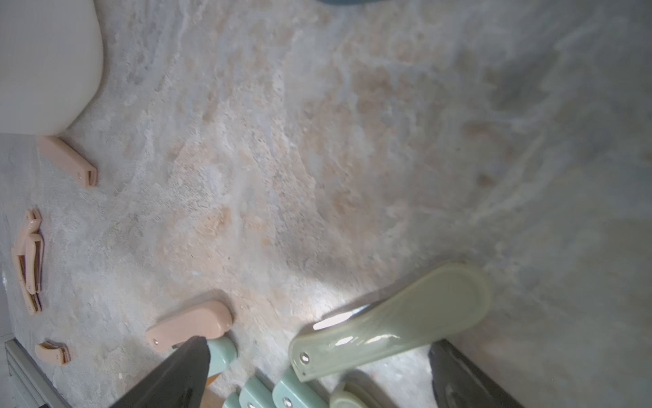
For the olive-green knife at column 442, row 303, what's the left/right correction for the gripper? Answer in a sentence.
The left/right displacement of the olive-green knife at column 442, row 303 relative to the tool tip is 5.0 cm right.

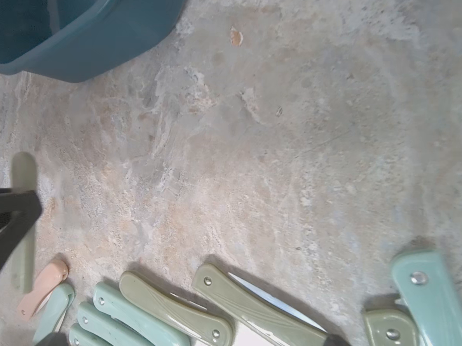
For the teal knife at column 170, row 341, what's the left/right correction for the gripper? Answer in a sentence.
The left/right displacement of the teal knife at column 170, row 341 relative to the tool tip is 1.8 cm left.

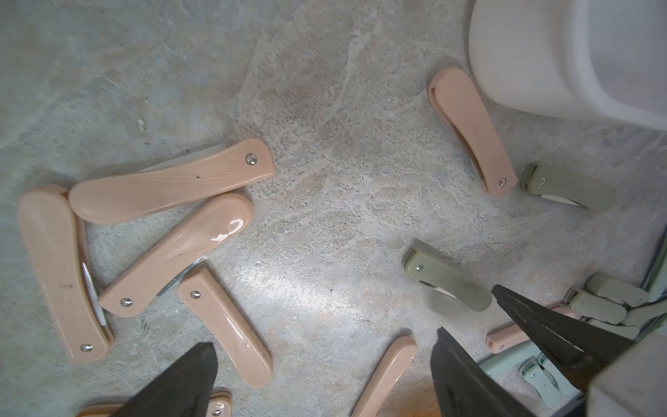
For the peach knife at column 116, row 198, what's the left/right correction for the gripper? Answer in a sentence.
The left/right displacement of the peach knife at column 116, row 198 relative to the tool tip is 10.0 cm left.

